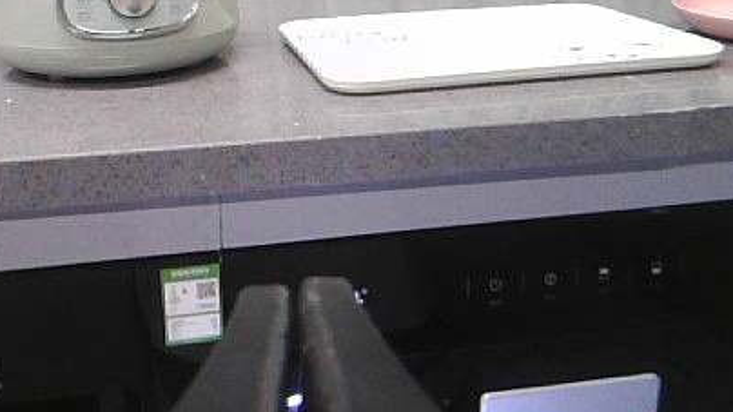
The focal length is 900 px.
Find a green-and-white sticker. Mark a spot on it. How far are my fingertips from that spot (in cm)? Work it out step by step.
Where the fingertips would meet: at (288, 340), depth ≈ 12.0 cm
Green-and-white sticker: at (193, 313), depth ≈ 69.4 cm
Forward = object depth - fingertip depth = 69.4 - 12.0 = 57.4 cm
Right of the fingertips ≈ -7.2 cm
Down from the fingertips ≈ 12.2 cm
Total distance = √(forward² + right² + down²) = √(57.4² + (-7.2)² + 12.2²) = 59.1 cm
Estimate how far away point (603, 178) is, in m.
0.720
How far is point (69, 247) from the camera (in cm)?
65.8
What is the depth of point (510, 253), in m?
0.723
